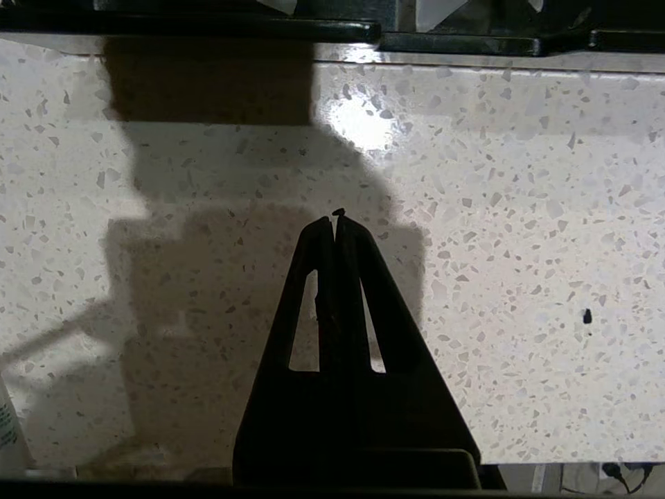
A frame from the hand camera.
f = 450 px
What depth does the camera see the point at x=623, y=138 at? (in cm) Leave out the unit.

16.6

What distance separates the point at x=519, y=165 from the point at x=197, y=150? (in cm) Leave out the unit.

11.3

Who is nearer to the camera, the point at x=547, y=335 or the point at x=197, y=150?

point at x=197, y=150

So is the point at x=343, y=128 further from the camera than 30 cm, would you say? Yes or no?

no

What's the range from the camera to the point at x=519, y=165? (in cm) Leave out the unit.

16.5

